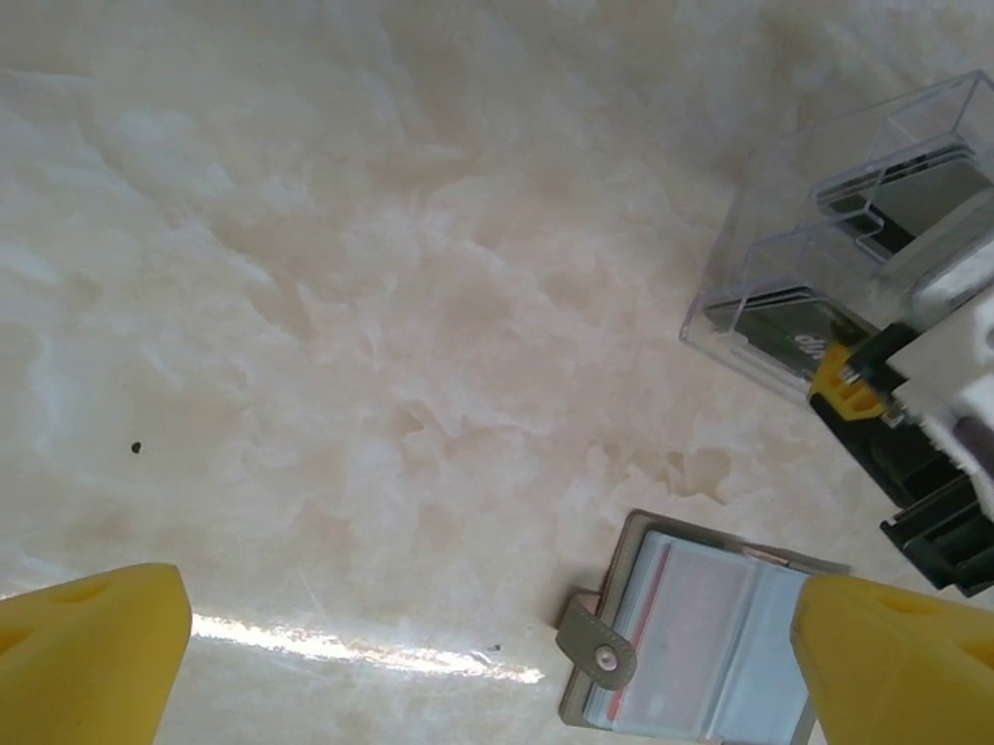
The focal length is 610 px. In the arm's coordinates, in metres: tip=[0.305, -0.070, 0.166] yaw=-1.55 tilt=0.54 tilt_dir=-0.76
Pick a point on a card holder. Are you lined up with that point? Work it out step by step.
Card holder: pixel (699, 644)
Going straight down, the gripper lands at: (336, 436)
Error right in the picture ≈ 0.171 m
Error up in the picture ≈ -0.113 m
Picture right, in the arm's axes = (cos(yaw), sin(yaw)) = (cos(-1.55), sin(-1.55)) = (0.021, -1.000)
Picture up, in the arm's axes = (-sin(yaw), cos(yaw)) = (1.000, 0.021)
Move = error right × picture right + error up × picture up = 0.171 × (0.021, -1.000) + (-0.113) × (1.000, 0.021) = (-0.109, -0.173) m
Target = tip + move = (0.305, -0.070) + (-0.109, -0.173) = (0.196, -0.243) m
Length of the move = √((-0.109)² + (-0.173)²) = 0.204 m
Lined up (within 0.02 m)? 0.204 ≥ 0.02, so no
